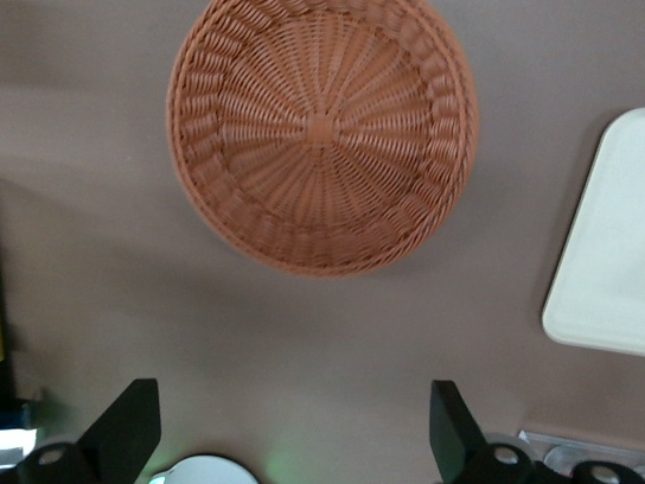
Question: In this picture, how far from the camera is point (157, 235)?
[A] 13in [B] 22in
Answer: [B]

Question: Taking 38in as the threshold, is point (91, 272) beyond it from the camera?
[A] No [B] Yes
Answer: [A]

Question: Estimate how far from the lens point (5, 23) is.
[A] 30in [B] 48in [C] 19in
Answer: [C]

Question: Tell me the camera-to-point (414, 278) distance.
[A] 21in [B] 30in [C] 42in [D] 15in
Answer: [A]

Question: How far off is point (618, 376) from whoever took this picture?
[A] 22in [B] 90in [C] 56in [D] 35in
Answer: [A]

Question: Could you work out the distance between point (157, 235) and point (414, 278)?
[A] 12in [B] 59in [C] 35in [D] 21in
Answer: [A]

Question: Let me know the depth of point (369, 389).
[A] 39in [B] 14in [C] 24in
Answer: [C]

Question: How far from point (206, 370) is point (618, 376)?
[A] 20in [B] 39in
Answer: [A]

